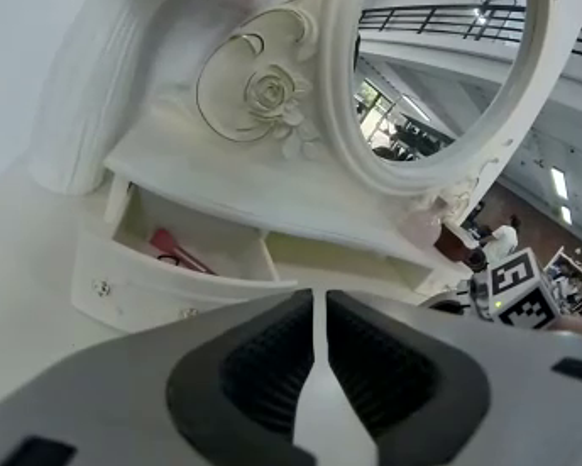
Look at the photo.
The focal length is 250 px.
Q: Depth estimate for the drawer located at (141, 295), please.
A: 17 cm
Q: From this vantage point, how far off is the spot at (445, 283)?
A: 55 cm
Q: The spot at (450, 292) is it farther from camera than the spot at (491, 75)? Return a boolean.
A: false
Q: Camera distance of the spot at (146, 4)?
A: 15 cm
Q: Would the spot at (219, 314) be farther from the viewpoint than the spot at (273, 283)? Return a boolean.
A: false
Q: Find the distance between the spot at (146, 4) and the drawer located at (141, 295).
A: 24 cm
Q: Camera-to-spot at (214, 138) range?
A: 31 cm
